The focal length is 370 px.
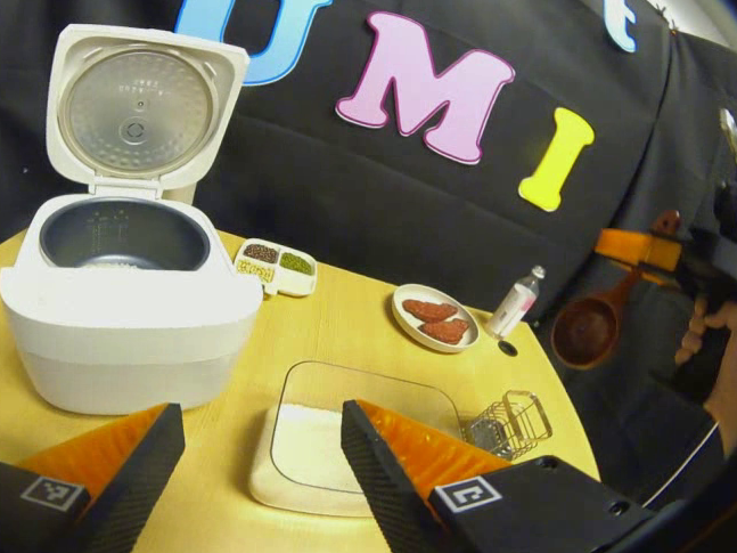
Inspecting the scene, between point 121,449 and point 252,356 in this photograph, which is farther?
point 252,356

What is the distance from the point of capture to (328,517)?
30.2 cm

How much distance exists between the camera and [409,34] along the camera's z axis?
59.5 cm

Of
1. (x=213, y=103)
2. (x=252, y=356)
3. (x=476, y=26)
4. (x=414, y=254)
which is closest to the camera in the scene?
(x=213, y=103)

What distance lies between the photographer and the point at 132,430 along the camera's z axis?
0.104 m

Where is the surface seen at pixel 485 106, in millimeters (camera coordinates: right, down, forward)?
(283, -395, 687)

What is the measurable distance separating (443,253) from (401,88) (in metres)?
0.432

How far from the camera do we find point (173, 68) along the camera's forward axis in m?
0.314

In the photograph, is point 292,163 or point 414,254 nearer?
point 292,163

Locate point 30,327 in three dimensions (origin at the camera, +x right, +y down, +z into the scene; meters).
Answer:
(-0.228, 0.050, 0.170)

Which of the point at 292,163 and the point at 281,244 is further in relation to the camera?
the point at 281,244

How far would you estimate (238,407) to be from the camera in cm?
39.3

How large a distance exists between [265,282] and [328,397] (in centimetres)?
26.2

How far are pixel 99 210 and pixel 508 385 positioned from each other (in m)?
0.790

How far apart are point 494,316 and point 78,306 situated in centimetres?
78.8

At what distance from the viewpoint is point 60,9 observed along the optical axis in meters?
0.360

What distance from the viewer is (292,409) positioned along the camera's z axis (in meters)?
0.402

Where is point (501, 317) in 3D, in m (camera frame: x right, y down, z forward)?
(0.306, 0.106, 0.782)

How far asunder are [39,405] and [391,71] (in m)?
0.851

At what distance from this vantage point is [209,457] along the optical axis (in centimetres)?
31.5

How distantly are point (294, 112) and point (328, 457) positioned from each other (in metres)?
0.689

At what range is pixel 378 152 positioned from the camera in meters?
0.727

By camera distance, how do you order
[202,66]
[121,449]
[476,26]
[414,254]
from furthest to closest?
1. [414,254]
2. [476,26]
3. [202,66]
4. [121,449]
